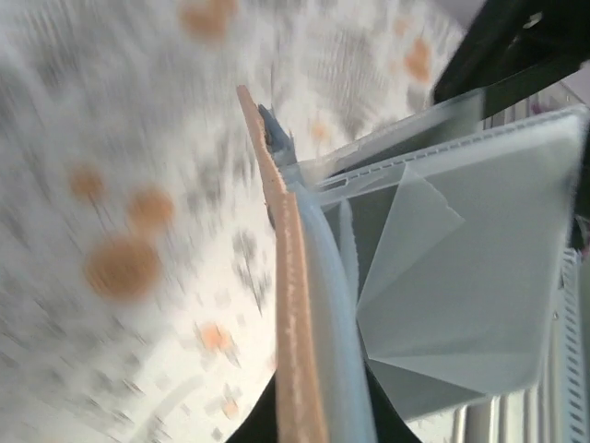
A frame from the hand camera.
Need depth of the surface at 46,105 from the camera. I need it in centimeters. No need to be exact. 25 centimeters.
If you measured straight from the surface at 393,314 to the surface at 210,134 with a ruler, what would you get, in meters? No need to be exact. 0.23 meters.
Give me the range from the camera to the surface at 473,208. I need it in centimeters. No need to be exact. 10 centimeters.
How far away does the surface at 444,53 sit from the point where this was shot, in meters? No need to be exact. 0.50 meters.
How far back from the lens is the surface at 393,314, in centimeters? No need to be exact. 11 centimeters.
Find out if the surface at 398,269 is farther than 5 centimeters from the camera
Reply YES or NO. YES.
